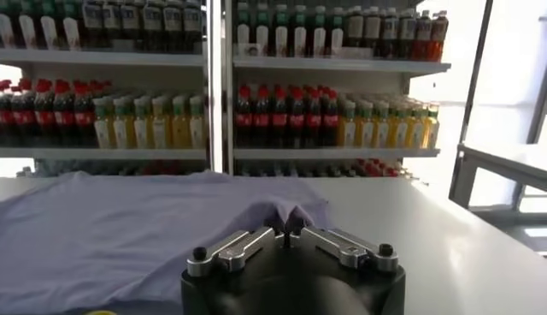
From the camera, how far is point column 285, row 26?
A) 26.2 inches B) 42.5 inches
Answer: B) 42.5 inches
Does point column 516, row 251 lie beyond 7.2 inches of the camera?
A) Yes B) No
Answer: A) Yes
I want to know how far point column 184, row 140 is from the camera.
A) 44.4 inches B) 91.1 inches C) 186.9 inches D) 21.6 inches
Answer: A) 44.4 inches
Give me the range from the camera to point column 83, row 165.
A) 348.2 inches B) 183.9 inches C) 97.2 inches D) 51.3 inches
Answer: D) 51.3 inches
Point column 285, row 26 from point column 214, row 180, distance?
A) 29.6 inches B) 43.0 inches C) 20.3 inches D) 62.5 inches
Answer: A) 29.6 inches
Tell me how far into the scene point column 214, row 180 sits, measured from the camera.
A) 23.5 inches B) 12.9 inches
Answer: A) 23.5 inches
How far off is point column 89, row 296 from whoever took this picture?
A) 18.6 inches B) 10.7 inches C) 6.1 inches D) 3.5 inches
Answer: B) 10.7 inches
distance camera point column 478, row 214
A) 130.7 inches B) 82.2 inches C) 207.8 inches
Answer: B) 82.2 inches
